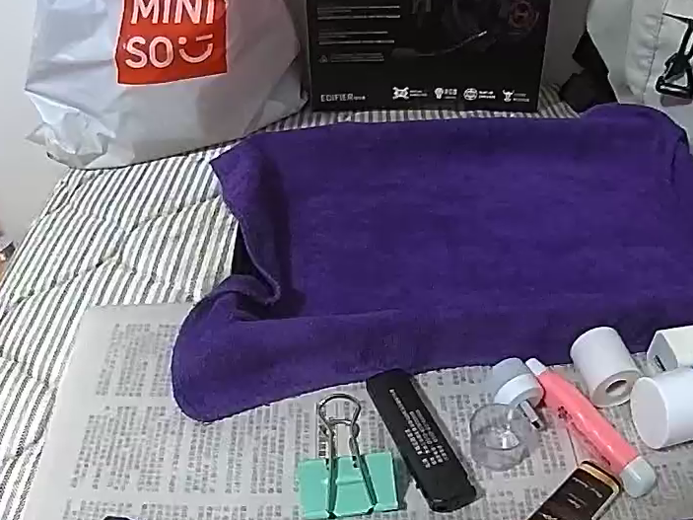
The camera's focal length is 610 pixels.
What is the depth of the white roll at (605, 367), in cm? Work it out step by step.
Physical size ≈ 4.1 cm
Opposite edges: (587, 331), (623, 401)
Apparent size = √((623 − 587)² + (401 − 331)²) = 79 px
Depth = focal length × physical size ÷ apparent size = 610 × 4.1 ÷ 79 = 31.7 cm
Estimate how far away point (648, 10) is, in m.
0.409
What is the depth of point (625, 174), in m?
0.442
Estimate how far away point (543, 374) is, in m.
0.296
